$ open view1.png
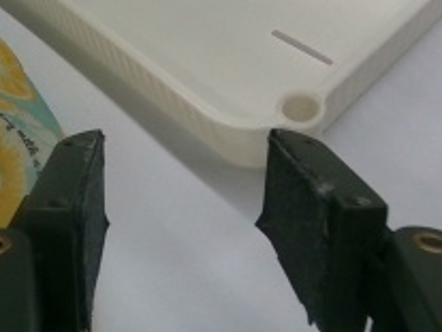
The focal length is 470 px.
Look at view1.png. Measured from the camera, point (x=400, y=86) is 8.4 inches away.
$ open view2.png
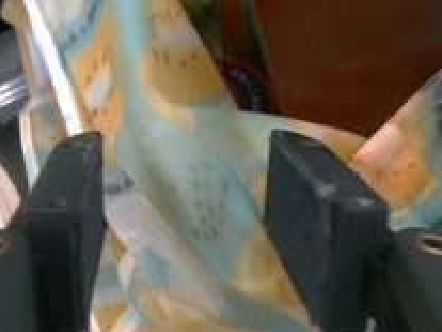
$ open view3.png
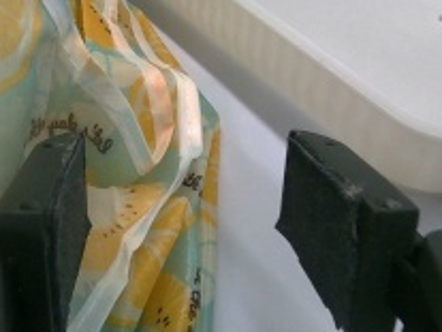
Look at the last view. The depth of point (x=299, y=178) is 3.9 inches.
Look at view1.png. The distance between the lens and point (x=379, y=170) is 7.6 inches.
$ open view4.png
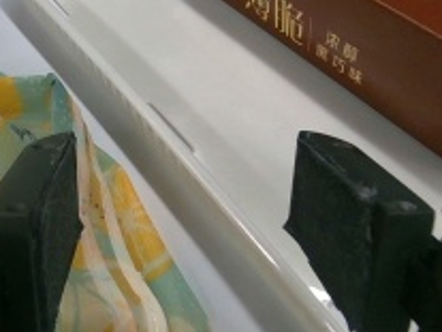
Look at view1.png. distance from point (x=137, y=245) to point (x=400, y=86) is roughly 5.2 inches
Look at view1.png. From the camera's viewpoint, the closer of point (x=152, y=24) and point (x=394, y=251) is point (x=394, y=251).
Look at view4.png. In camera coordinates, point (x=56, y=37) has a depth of 9.6 inches.
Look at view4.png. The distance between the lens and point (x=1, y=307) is 2.7 inches.
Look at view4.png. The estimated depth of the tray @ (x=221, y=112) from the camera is 8.4 inches.
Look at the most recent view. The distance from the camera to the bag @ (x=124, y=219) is 7.0 inches.
